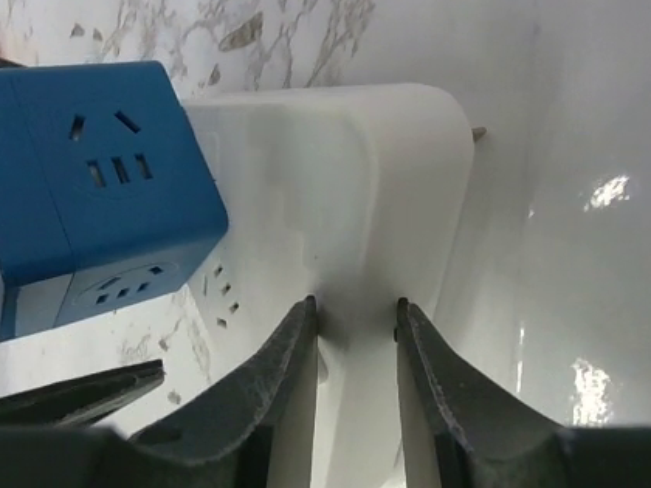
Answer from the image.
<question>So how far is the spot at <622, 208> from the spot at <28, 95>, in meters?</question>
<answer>About 0.152 meters.</answer>
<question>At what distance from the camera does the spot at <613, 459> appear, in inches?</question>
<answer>Its depth is about 1.3 inches.</answer>
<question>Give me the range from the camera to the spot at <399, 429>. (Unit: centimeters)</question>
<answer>I'd estimate 18.7 centimeters.</answer>
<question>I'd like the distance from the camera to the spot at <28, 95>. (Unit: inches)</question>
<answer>About 6.4 inches from the camera.</answer>
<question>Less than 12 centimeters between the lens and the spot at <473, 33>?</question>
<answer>Nope</answer>
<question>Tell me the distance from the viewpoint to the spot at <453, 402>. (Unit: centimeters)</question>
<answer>Somewhere near 8.6 centimeters.</answer>
